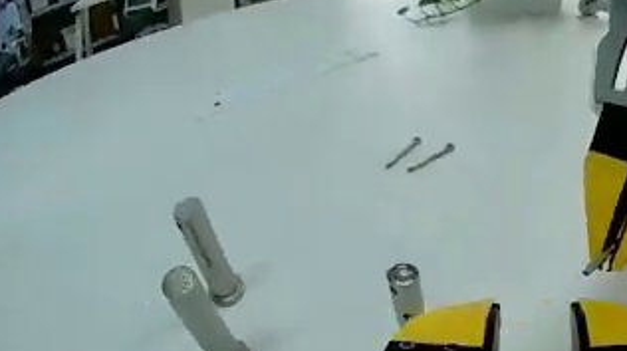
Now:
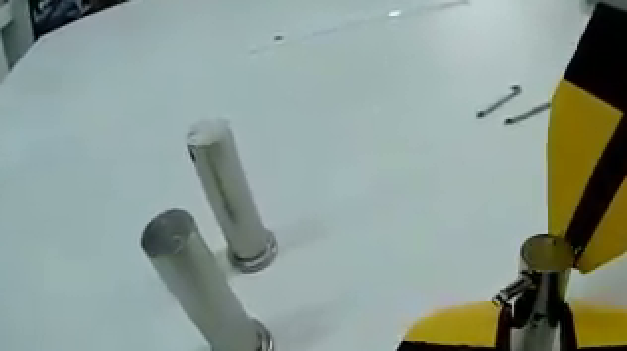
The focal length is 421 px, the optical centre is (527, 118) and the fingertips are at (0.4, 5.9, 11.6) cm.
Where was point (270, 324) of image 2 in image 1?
[248, 342]
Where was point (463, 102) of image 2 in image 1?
[377, 154]
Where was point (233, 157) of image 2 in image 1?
[206, 224]
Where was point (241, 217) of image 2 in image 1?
[216, 266]
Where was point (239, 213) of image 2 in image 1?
[214, 263]
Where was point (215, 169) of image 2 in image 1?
[195, 234]
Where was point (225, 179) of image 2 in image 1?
[202, 240]
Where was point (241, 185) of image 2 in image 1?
[214, 243]
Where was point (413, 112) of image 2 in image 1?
[338, 167]
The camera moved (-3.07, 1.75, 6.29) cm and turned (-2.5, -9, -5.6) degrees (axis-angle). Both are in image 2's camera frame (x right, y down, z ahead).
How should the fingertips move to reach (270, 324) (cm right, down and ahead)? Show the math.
In image 1: (248, 342)
Lens distortion: too large to triangulate
Depth ≈ 12.6 cm
Right of the camera ≈ -9.9 cm
Down from the camera ≈ 8.0 cm
Offset = (right, down, depth) - fingertips = (-9.9, 8.0, 12.6) - (0.4, 5.9, 11.6) = (-10.3, 2.1, 1.0) cm
Between the fingers? no
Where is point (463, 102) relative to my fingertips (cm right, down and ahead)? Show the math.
In image 1: (377, 154)
Lens distortion: too large to triangulate
Depth ≈ 29.7 cm
Right of the camera = (x - centre x) * depth / focal length = (463 - 527) * 29.7 / 421 = -4.5 cm
Down from the camera = (y - centre y) * depth / focal length = (102 - 118) * 29.7 / 421 = -1.1 cm
Offset = (right, down, depth) - fingertips = (-4.5, -1.1, 29.7) - (0.4, 5.9, 11.6) = (-4.9, -7.0, 18.1) cm
Between the fingers? no
